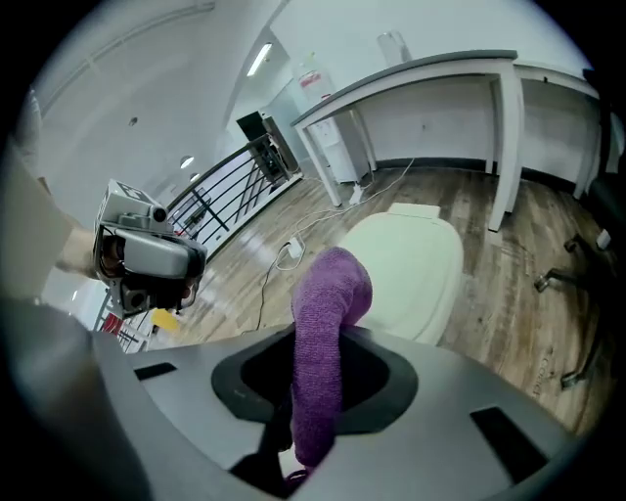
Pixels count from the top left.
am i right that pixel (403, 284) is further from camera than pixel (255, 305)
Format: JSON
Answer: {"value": false}
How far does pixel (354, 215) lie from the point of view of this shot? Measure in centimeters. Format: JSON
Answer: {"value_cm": 104.7}
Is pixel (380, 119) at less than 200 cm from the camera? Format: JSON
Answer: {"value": true}
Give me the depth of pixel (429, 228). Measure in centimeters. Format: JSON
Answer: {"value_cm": 21.3}
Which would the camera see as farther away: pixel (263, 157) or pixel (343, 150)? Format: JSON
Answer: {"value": "pixel (263, 157)"}
